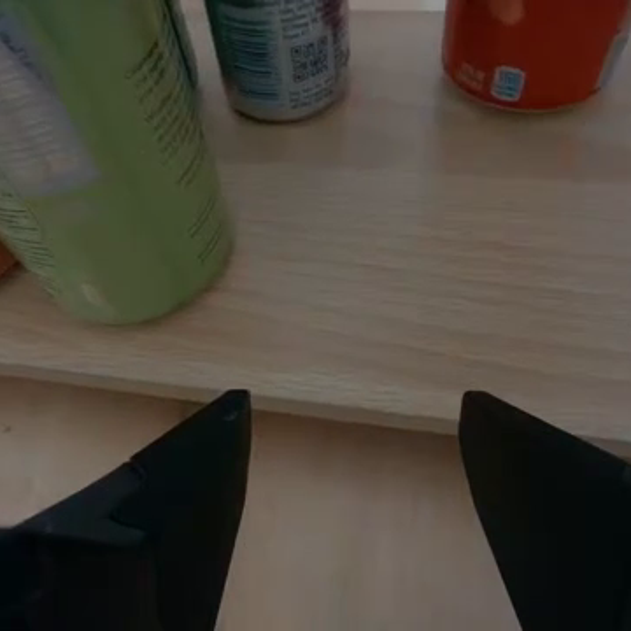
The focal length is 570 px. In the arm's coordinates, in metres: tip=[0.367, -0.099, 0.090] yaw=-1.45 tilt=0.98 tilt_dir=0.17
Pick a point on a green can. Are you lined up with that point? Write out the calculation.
Green can: at (37, 88)
Where the gripper would land if lowered straight down: (361, 539)
Gap right in the image: about -0.062 m
Gap up in the image: about 0.054 m
Image right, in the arm's axes = (cos(yaw), sin(yaw)) = (cos(-1.45), sin(-1.45)) = (0.121, -0.993)
Image up, in the arm's axes = (-sin(yaw), cos(yaw)) = (0.993, 0.121)
Move = gap right * image right + gap up * image up = -0.062 * (0.121, -0.993) + 0.054 * (0.993, 0.121) = (0.046, 0.068) m
New position = tip + move = (0.367, -0.099) + (0.046, 0.068) = (0.413, -0.031) m
Length of the move = sqrt(0.046^2 + 0.068^2) = 0.082 m
Lined up (within 0.02 m)? 0.082 >= 0.02, so no
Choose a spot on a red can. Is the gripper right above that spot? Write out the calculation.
Red can: at (528, 49)
Where the gripper would land if lowered straight down: (361, 539)
Gap right in the image: about 0.063 m
Gap up in the image: about 0.137 m
Image right, in the arm's axes = (cos(yaw), sin(yaw)) = (cos(-1.45), sin(-1.45)) = (0.121, -0.993)
Image up, in the arm's axes = (-sin(yaw), cos(yaw)) = (0.993, 0.121)
Move = gap right * image right + gap up * image up = 0.063 * (0.121, -0.993) + 0.137 * (0.993, 0.121) = (0.144, -0.046) m
New position = tip + move = (0.367, -0.099) + (0.144, -0.046) = (0.511, -0.145) m
Length of the move = sqrt(0.144^2 + (-0.046)^2) = 0.151 m
Lined up (within 0.02 m)? 0.151 >= 0.02, so no
